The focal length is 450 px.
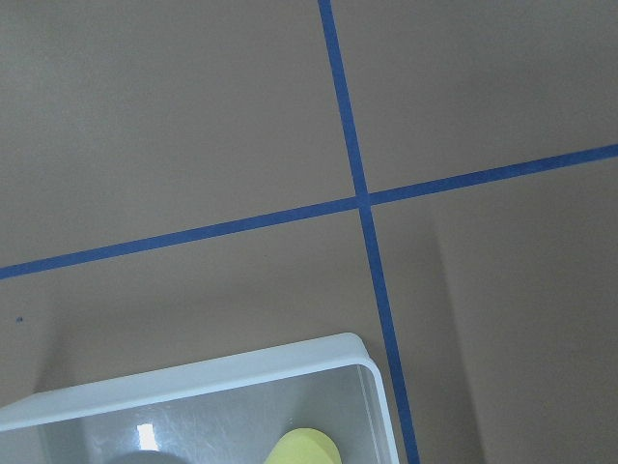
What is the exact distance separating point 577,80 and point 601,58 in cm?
2.5

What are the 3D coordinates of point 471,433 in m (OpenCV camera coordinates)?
(0.134, 0.164, 0.370)

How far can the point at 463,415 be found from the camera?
1.216ft

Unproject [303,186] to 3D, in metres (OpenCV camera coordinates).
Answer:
(-0.005, -0.041, 0.375)

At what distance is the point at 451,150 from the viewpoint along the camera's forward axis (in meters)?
0.36

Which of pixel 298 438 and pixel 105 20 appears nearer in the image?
pixel 298 438

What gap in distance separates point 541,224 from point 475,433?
17.9 cm

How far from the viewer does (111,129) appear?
38.7 cm

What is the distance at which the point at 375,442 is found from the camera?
37.5cm

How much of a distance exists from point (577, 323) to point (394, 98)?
0.23 meters

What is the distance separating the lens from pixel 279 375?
0.28 m

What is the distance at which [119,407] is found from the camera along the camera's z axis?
0.29 meters

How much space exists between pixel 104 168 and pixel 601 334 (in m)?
0.43

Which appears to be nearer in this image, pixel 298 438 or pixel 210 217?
pixel 298 438

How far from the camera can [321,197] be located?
0.38 metres

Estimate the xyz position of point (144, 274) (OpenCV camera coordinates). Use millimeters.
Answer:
(-143, 34, 388)

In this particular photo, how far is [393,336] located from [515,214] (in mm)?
140

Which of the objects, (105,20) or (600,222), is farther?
(105,20)

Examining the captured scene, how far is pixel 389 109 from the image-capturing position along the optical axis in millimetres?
368

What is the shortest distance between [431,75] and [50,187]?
1.109 feet

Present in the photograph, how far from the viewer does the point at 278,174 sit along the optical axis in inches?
14.83
